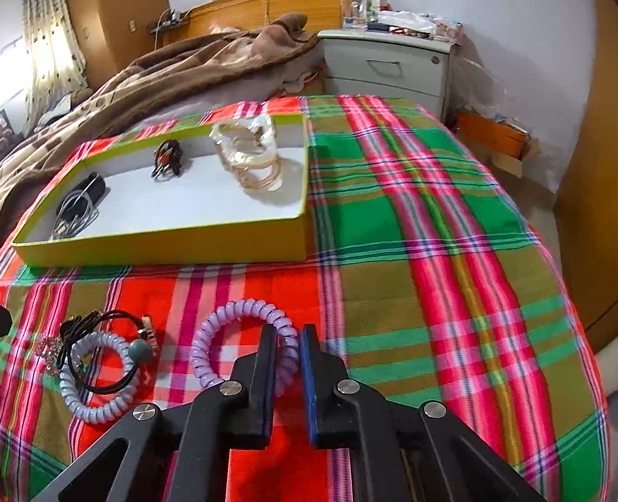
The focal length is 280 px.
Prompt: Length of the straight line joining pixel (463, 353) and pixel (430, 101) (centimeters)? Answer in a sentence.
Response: The direct distance between pixel (463, 353) and pixel (430, 101) works out to 79.0 centimetres.

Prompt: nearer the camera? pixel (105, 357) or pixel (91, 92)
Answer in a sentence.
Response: Looking at pixel (105, 357) and pixel (91, 92), what sits nearer the lens is pixel (105, 357).

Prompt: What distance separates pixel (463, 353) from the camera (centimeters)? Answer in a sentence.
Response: In camera coordinates, pixel (463, 353) has a depth of 11.6 centimetres.

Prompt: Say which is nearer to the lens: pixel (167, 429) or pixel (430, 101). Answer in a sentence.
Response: In the depth comparison of pixel (167, 429) and pixel (430, 101), the closer one is pixel (167, 429).

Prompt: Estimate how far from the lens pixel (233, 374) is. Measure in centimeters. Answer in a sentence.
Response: Pixel (233, 374) appears at a camera distance of 8.6 centimetres.

